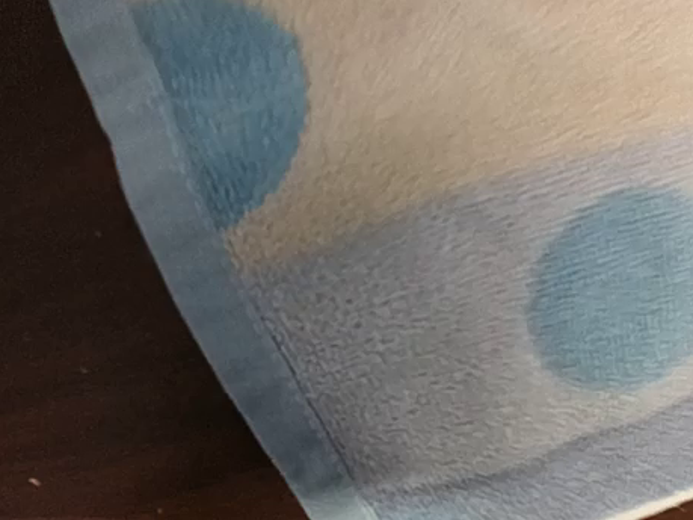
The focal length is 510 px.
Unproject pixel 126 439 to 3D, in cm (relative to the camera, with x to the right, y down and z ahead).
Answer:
(-5.5, 4.3, 11.3)

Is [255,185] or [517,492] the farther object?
[517,492]

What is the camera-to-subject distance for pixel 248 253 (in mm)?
94

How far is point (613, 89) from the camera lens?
0.08 m

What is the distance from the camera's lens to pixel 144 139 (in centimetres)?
8.8

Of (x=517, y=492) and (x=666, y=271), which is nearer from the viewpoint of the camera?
(x=666, y=271)

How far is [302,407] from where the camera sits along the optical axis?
10.5 centimetres

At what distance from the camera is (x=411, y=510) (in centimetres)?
11.4

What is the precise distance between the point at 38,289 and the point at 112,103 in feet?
0.15

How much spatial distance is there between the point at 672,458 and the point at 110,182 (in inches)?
5.73

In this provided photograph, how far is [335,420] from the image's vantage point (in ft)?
0.35

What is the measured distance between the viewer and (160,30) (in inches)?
3.18

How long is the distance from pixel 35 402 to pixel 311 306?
0.265 ft

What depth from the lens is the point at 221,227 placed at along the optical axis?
0.303 ft

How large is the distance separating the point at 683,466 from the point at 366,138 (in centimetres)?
11.5

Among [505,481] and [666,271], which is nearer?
[666,271]

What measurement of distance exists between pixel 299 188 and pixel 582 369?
0.07 metres

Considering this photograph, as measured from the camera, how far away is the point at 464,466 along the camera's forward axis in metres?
0.11

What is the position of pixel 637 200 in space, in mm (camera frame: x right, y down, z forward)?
(54, -12, 84)

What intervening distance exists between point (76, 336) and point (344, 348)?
0.06 m

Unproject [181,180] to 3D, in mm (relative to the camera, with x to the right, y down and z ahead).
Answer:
(-30, -15, 90)
